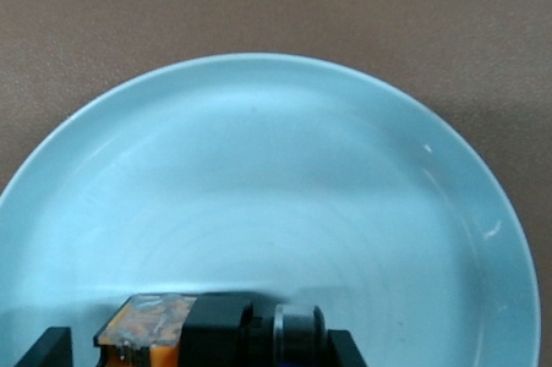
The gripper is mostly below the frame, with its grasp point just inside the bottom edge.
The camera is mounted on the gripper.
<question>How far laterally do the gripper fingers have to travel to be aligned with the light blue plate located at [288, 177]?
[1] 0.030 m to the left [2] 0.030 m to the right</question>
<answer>2</answer>
